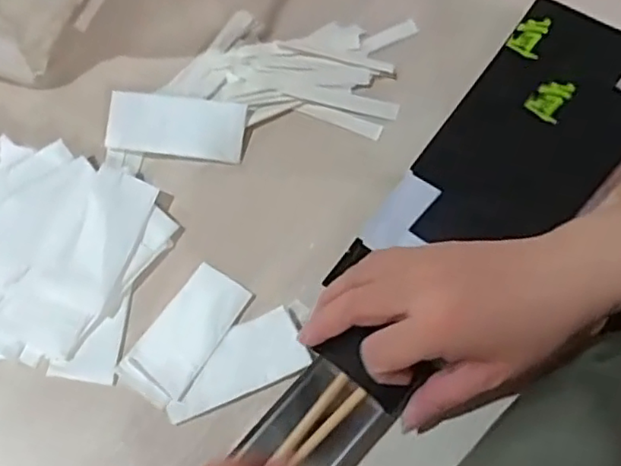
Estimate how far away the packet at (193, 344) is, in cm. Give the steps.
Endpoints: (226, 275), (140, 393)
Physical size ≈ 9.9 cm
Size in pixels = √((226 − 140)² + (393 − 275)²) = 146 px
Focal length ≈ 610 px
Distance = focal length × physical size ÷ size in pixels = 610 × 9.9 ÷ 146 = 41.4 cm
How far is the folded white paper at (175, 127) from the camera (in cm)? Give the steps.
Endpoints: (106, 122), (244, 134)
Physical size ≈ 10.1 cm
Size in pixels = √((244 − 106)² + (134 − 122)²) = 139 px
Distance = focal length × physical size ÷ size in pixels = 610 × 10.1 ÷ 139 = 44.3 cm
